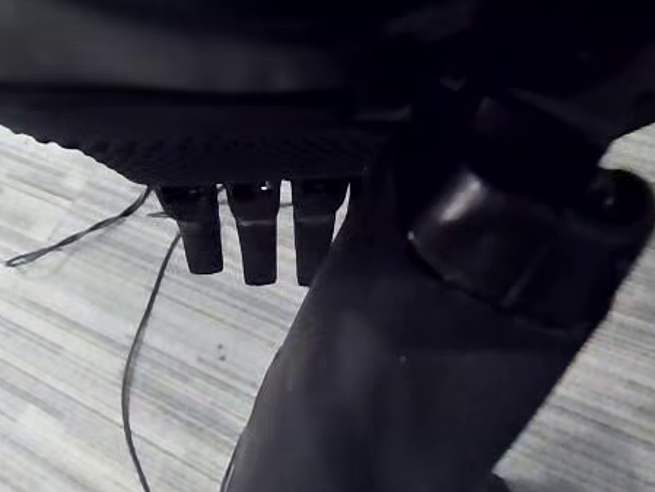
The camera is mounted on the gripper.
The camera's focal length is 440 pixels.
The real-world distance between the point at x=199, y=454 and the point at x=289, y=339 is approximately 23.7 in.
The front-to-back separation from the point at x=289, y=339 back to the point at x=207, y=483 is 19.0 in.
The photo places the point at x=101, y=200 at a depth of 32.1 in.
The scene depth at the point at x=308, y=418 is 2.8 in.
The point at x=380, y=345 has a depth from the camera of 2.4 in.
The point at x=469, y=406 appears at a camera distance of 2.4 in.
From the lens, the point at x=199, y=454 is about 23.2 in away.
